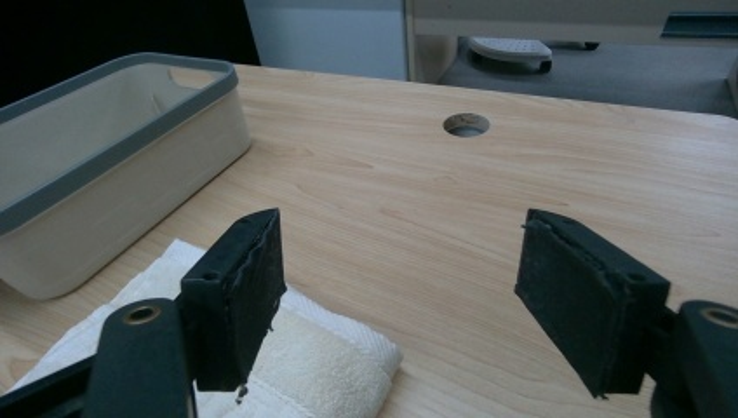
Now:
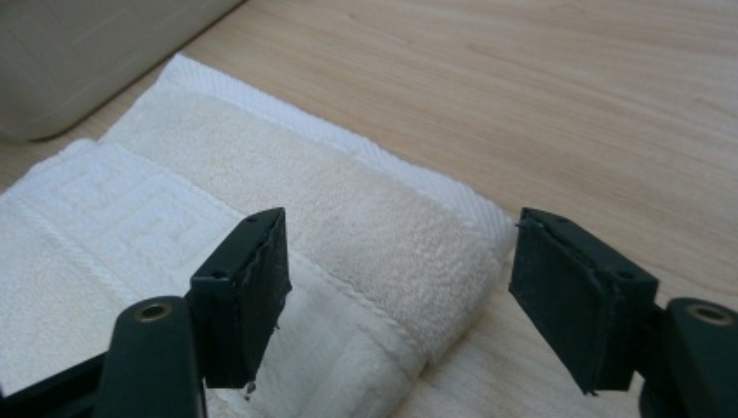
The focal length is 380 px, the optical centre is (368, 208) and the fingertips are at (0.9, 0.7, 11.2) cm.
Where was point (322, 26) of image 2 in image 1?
[278, 196]
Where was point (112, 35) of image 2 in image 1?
[121, 216]
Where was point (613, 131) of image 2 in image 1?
[471, 271]
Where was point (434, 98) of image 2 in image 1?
[356, 251]
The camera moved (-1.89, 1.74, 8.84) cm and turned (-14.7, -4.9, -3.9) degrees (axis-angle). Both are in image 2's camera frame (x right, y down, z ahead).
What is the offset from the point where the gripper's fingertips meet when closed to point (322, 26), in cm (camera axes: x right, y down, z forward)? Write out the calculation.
Same point in image 1: (278, 196)
Lens distortion: small
Corrected for the turn = (278, 196) rotated by (14.7, 4.9, 3.9) degrees = (313, 91)
Disparity in y = 91 - 26 = 65 px
Pixels from centre = 91 - 208 = -117 px
Depth = (focal length * move down - pixels from centre * move ahead) / disparity = (380 * 1.74 - (-117) * 8.84) / 65 = (661.2 - (-1034.28)) / 65 = 1695.48 / 65 = 26.1 cm
Right of the camera = (x - centre x) * depth / focal length = (322 - 368) * 26.1 / 380 = -3.2 cm
Down from the camera = (y - centre y) * depth / focal length = (26 - 208) * 26.1 / 380 = -12.5 cm
Offset = (right, down, depth) - fingertips = (-3.2, -12.5, 26.1) - (0.9, 0.7, 11.2) = (-4.1, -13.2, 14.9) cm
Is that point where the fingertips would close? no
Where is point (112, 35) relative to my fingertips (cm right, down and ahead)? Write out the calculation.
Same point in image 1: (121, 216)
Lens distortion: small
Corrected for the turn = (121, 216) rotated by (14.7, 4.9, 3.9) degrees = (161, 103)
Disparity in y = 103 - 35 = 68 px
Pixels from centre = 103 - 208 = -105 px
Depth = (focal length * move down - pixels from centre * move ahead) / disparity = (380 * 1.74 - (-105) * 8.84) / 68 = (661.2 - (-928.2)) / 68 = 1589.4 / 68 = 23.4 cm
Right of the camera: about -16.0 cm
Down from the camera: about -10.8 cm
Offset = (right, down, depth) - fingertips = (-16.0, -10.8, 23.4) - (0.9, 0.7, 11.2) = (-16.9, -11.5, 12.2) cm
Is that point where the fingertips would close? no
